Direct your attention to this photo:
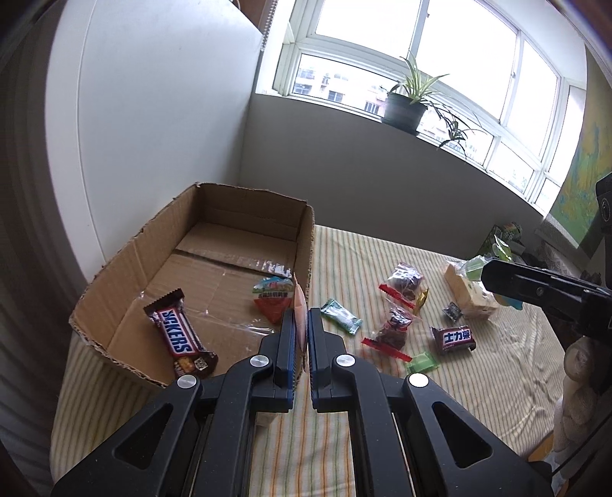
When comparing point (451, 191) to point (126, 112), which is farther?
point (451, 191)

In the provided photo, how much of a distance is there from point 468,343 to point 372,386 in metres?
0.265

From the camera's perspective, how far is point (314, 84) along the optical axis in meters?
1.156

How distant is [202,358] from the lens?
0.520 ft

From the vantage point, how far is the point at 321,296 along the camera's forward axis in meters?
0.269

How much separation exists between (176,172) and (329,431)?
15.48 inches

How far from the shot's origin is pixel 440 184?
73.2cm

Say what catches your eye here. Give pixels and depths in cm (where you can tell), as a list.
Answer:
- dark chocolate bar [453, 340]: 23.0 cm
- thin pink snack packet [301, 309]
- bread bag [468, 296]: 28.7 cm
- red snack pouch [274, 298]: 22.4 cm
- small black packet [452, 310]: 28.4 cm
- light green packet [421, 361]: 21.5 cm

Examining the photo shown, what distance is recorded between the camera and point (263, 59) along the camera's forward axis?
531 millimetres

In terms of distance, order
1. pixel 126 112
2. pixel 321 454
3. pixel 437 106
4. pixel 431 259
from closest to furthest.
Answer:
pixel 321 454, pixel 126 112, pixel 431 259, pixel 437 106

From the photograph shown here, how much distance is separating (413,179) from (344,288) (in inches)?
25.05

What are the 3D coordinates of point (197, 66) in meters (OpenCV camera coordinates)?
(-0.163, -0.293, 0.252)

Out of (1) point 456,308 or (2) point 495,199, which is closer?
(1) point 456,308

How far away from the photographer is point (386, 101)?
25.17 inches

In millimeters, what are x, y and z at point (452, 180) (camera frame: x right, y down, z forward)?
(561, -274, 719)

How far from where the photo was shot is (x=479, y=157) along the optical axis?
1.314 metres

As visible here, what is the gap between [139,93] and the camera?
0.540ft

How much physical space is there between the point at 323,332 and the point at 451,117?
738 millimetres
